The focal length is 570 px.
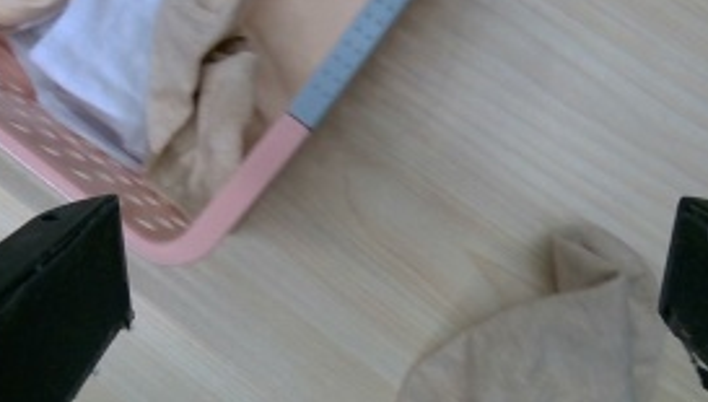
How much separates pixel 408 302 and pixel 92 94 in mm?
168

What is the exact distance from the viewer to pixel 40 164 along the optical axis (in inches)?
7.34

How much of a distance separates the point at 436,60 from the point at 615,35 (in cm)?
8.5

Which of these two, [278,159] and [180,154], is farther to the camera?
[180,154]

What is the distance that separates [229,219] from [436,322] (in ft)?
0.394

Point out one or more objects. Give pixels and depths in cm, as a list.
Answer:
- sock (540, 377): 25.4 cm

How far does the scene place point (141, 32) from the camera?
25.6 cm

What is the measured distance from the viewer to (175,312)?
0.264 metres

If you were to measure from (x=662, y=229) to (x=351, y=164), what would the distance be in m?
0.145

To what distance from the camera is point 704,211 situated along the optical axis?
8.2cm

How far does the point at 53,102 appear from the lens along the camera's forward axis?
0.249m

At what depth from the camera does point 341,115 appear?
26.7 cm

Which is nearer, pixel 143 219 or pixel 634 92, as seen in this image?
pixel 143 219

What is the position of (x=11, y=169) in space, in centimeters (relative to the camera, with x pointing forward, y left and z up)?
(27.2, 16.8, 1.5)

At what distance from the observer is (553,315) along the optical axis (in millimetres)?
238

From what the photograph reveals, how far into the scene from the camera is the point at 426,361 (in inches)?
10.14

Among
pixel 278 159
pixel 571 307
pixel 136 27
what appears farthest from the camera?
pixel 136 27

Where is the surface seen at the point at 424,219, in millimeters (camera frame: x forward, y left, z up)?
(262, -32, -8)
